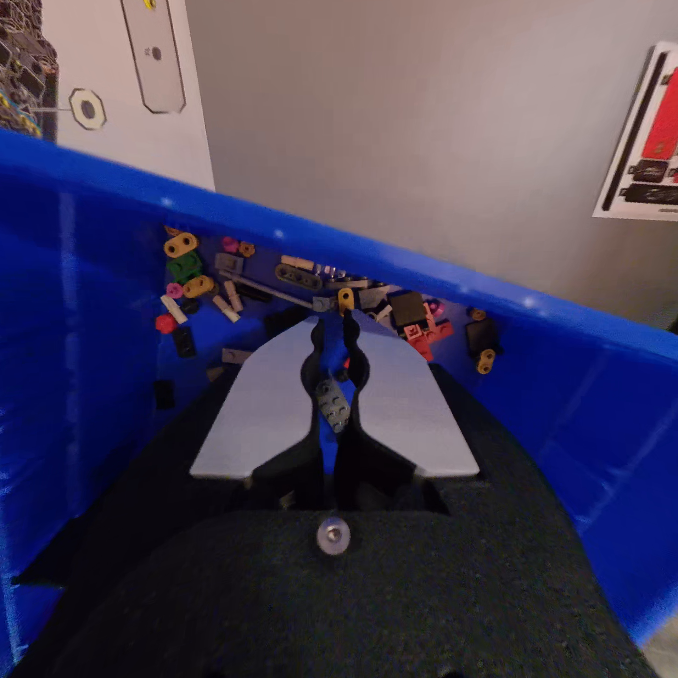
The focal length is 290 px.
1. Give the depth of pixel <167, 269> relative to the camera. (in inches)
around 5.5 inches
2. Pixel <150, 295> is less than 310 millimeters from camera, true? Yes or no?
yes
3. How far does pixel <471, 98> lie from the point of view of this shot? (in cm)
around 12.2 centimeters
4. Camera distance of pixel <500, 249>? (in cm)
around 14.7 centimeters
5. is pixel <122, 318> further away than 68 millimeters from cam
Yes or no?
yes
